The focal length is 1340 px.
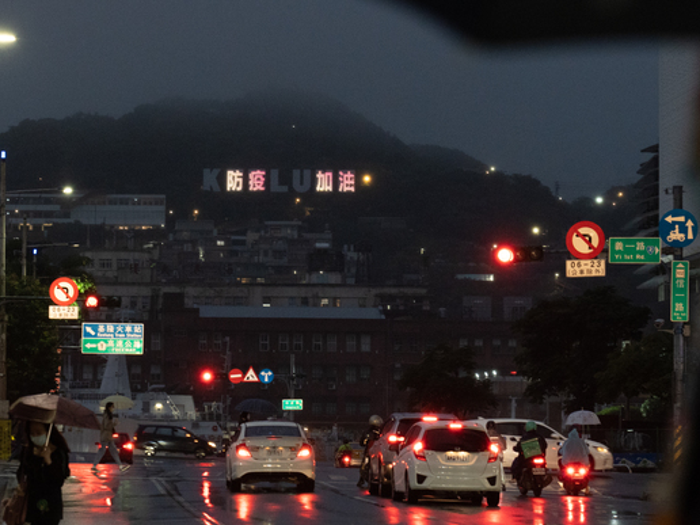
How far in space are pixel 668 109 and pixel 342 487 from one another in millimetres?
32967

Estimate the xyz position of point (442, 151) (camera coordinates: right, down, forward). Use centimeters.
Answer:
(20, -24, 291)

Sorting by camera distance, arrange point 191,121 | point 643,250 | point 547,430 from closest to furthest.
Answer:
point 191,121 → point 643,250 → point 547,430

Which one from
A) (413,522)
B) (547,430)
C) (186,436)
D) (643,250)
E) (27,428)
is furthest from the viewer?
(186,436)

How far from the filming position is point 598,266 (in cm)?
3016

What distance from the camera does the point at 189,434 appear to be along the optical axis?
222ft

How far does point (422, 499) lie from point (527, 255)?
632 cm

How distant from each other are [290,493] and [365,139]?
29273 millimetres

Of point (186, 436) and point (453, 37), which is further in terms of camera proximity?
point (186, 436)

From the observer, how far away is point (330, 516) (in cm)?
2419

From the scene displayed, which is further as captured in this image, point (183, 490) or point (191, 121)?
point (183, 490)

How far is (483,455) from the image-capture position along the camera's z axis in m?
27.8

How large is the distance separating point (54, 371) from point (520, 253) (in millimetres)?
44758

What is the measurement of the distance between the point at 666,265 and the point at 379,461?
8217mm

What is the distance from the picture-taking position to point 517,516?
24.5 meters

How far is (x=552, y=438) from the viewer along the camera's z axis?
39303 mm

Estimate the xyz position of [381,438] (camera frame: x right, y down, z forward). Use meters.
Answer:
(0.76, 4.19, 31.75)

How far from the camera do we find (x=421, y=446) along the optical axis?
27.9m

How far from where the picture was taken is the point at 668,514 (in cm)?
136

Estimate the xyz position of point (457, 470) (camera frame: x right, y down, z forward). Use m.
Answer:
(2.23, 4.29, 27.60)

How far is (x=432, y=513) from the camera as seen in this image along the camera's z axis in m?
25.1

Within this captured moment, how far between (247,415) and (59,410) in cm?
3646

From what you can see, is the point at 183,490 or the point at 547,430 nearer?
the point at 183,490
